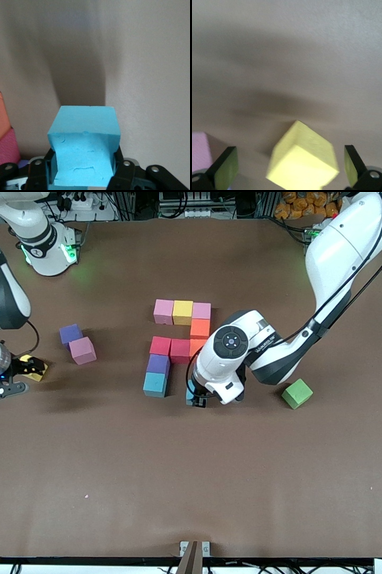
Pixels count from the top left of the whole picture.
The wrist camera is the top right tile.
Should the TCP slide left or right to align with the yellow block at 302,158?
right
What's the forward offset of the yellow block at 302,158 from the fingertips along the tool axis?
1.5 inches
